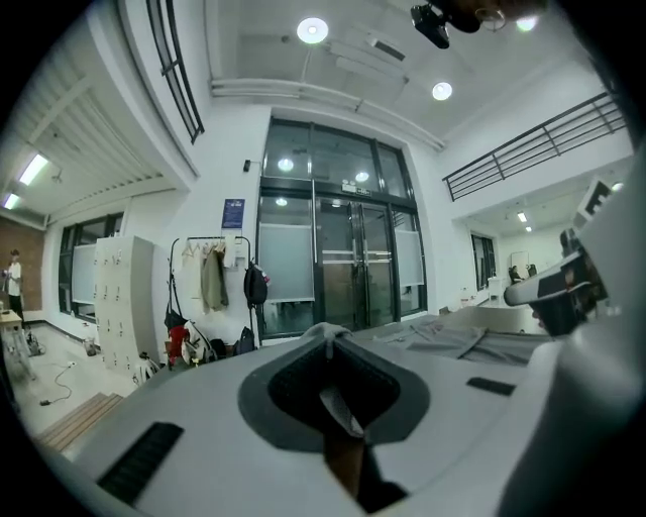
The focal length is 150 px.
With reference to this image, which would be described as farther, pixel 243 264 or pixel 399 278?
pixel 399 278

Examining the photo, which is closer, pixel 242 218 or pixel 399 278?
pixel 242 218

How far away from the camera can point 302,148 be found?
2713mm

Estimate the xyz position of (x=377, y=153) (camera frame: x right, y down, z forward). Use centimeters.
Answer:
(123.8, -261.1, 319.9)

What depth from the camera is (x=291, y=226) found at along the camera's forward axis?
246.9cm

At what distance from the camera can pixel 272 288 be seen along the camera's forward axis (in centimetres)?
228.6

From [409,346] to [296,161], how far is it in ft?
10.635

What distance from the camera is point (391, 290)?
2.877 metres

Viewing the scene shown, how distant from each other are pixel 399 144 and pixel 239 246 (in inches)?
181.13

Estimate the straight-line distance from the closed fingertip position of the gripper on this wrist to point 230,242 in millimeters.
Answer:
1917

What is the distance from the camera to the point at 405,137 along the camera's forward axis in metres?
3.267

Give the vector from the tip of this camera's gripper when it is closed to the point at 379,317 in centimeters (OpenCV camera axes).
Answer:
(99.6, 103.7, 262.4)

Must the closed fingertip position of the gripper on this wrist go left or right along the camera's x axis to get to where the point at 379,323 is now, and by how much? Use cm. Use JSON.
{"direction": "right", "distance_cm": 99.7}

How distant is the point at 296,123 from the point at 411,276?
14.128ft

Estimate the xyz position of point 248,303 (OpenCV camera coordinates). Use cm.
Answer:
(-89.0, 49.4, 161.3)

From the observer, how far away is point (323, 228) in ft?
8.515

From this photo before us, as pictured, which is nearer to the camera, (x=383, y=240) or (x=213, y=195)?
(x=213, y=195)

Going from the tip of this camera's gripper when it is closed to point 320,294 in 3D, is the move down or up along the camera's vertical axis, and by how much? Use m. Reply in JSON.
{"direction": "down", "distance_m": 0.492}

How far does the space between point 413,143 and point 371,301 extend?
4437 mm

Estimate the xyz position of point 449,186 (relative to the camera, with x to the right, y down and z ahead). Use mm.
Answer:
(3491, -2107, 3384)

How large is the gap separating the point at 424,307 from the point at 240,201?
4.181 metres

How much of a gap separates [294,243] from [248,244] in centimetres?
84.1

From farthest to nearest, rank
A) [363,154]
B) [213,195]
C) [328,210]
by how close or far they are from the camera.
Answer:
[363,154] → [328,210] → [213,195]

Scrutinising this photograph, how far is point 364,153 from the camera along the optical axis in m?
3.212

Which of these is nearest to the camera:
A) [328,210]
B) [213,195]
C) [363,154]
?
[213,195]

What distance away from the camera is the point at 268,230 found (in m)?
2.357

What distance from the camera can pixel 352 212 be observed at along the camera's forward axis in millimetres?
2787
